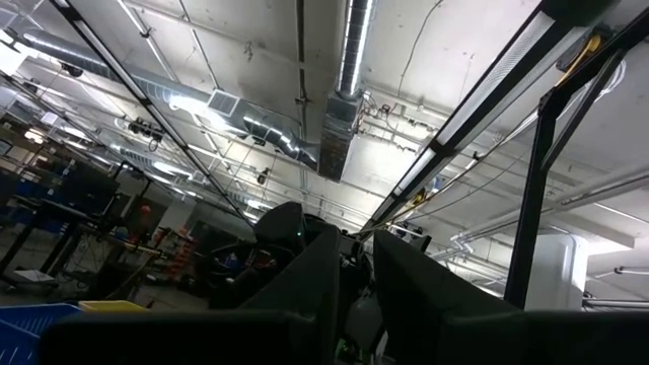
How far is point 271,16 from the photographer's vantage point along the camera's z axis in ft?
8.01

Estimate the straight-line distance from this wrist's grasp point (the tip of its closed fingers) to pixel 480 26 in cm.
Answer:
231.5

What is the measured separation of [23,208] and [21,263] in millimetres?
606

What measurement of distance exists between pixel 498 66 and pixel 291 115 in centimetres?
234.3

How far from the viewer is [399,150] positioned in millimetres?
3329

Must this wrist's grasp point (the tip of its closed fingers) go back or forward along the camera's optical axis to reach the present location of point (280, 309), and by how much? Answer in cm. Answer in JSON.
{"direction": "back", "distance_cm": 5.2}

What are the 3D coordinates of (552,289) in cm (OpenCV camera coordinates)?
(224.1, 103.4, 324.6)

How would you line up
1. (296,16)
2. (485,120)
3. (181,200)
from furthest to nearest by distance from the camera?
(181,200)
(296,16)
(485,120)

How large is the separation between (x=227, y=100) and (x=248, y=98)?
0.27m

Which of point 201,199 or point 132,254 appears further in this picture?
point 201,199

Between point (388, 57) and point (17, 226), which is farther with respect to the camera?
point (17, 226)

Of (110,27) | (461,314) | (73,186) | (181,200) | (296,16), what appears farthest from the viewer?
(181,200)

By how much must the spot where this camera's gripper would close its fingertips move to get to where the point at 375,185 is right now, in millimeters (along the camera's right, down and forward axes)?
(593, -30, 4013)

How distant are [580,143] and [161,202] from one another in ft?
16.65

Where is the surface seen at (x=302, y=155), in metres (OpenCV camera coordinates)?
(-0.273, -0.333, 3.629)

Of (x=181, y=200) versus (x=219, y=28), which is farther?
(x=181, y=200)

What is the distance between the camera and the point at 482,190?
343.5 centimetres

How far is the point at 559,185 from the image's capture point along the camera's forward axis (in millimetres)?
2986

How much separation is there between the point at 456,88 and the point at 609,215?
2.10 metres

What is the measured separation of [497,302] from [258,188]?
17.483 feet

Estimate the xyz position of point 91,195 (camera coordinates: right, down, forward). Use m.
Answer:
(-2.937, 0.116, 4.056)

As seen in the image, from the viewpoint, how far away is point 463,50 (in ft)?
7.12

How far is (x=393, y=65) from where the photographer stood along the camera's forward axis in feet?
8.17

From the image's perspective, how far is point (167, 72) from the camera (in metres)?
3.52

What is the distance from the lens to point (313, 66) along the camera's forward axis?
2766 mm

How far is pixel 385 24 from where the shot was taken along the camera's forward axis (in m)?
2.21

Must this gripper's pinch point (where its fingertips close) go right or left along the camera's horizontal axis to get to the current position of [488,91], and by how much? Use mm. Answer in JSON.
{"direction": "right", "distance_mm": 792}
